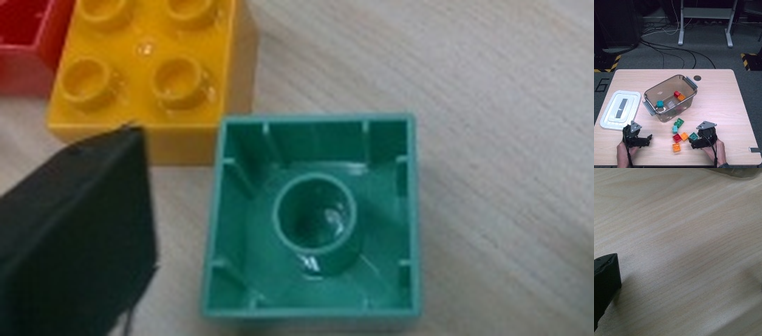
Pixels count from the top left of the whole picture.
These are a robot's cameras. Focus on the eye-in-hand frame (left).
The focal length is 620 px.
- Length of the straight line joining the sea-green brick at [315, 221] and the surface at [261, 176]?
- 13mm
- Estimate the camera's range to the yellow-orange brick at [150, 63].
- 113mm
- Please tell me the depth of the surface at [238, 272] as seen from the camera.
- 108mm
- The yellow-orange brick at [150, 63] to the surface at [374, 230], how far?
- 50mm
